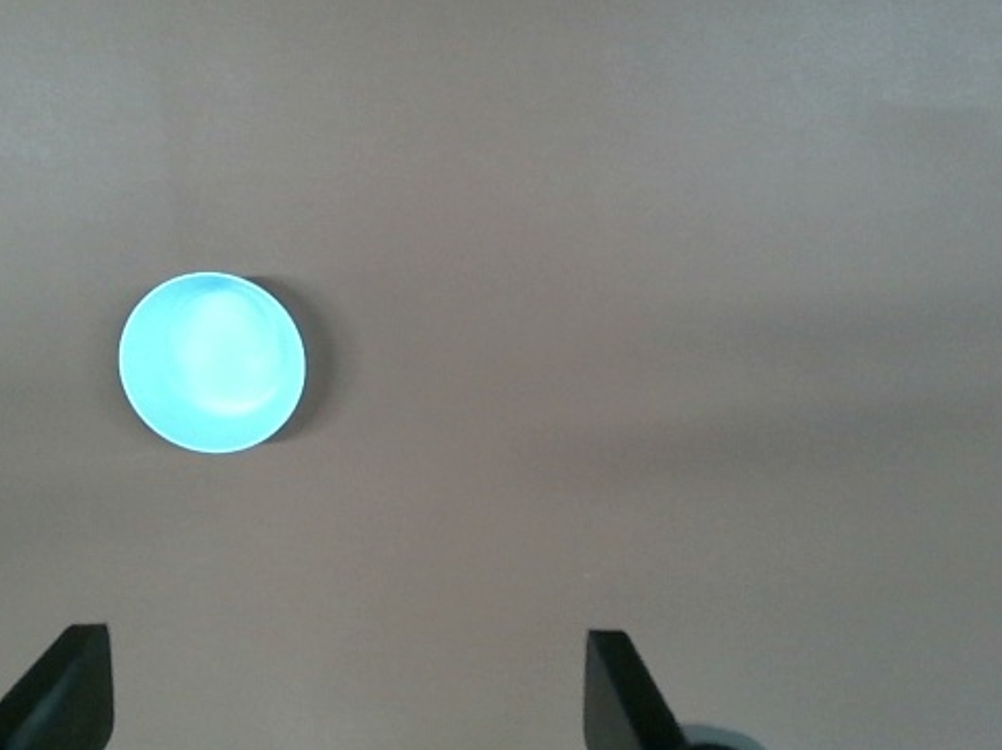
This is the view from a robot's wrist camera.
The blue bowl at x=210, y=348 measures 12.1 cm across.
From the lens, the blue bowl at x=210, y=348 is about 56.0 cm away.
